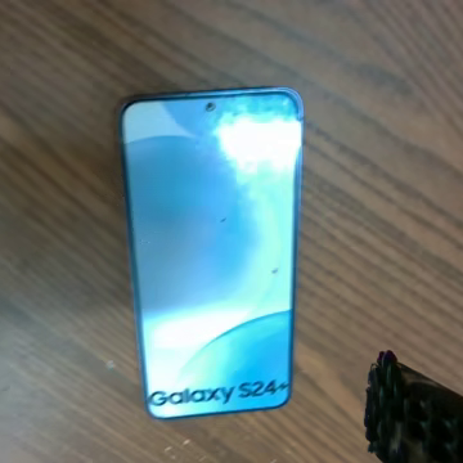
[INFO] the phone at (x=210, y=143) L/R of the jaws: right
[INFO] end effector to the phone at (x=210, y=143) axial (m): 0.102
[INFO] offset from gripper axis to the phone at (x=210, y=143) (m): right by 0.015, up by 0.029
